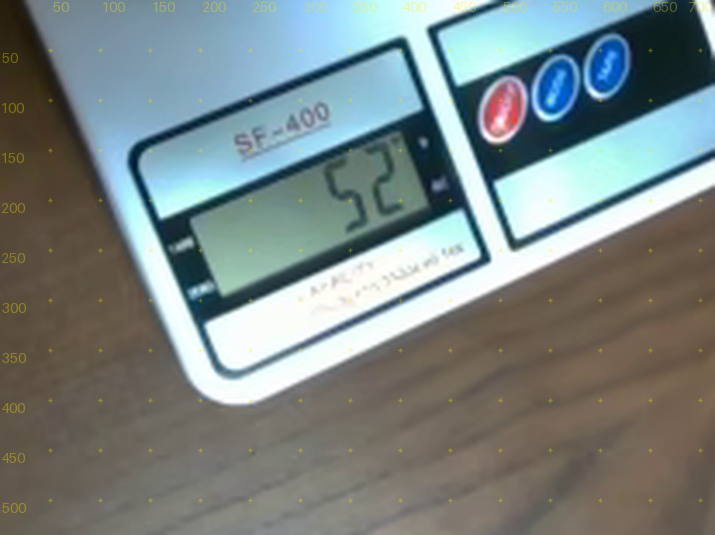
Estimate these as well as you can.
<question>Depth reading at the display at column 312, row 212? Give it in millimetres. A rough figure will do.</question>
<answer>249 millimetres</answer>
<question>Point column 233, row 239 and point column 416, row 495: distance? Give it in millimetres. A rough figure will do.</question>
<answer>77 millimetres</answer>
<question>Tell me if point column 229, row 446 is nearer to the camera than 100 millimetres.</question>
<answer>No</answer>
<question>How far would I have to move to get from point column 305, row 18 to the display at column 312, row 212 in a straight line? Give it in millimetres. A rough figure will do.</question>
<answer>43 millimetres</answer>
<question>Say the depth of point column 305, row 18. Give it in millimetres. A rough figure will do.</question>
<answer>246 millimetres</answer>
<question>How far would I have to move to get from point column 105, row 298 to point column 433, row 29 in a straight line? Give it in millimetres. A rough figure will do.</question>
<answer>97 millimetres</answer>
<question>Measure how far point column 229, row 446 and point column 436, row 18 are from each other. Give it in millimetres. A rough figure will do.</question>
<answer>109 millimetres</answer>
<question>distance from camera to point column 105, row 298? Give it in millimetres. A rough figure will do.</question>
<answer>257 millimetres</answer>
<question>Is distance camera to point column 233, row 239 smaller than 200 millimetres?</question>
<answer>No</answer>
